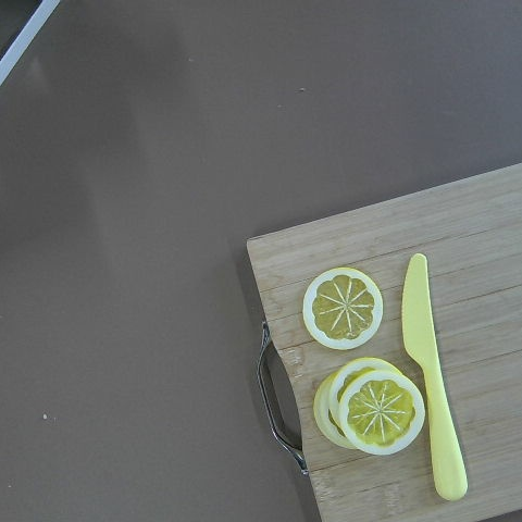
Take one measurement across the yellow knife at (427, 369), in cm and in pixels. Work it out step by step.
Physical size: about 16.5 cm
Opposite edges: (409, 266), (451, 499)
Size in the image = sqrt((451 - 409)^2 + (499 - 266)^2) = 237 px
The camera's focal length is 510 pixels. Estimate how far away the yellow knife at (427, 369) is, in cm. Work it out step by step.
Depth = focal length * physical size / size in the image = 510 * 16.5 / 237 = 35.5 cm
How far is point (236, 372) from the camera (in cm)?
38.1
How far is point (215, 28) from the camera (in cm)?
39.9
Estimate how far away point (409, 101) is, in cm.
39.0
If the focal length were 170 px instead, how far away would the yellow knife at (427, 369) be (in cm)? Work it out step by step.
Depth = focal length * physical size / size in the image = 170 * 16.5 / 237 = 11.8 cm
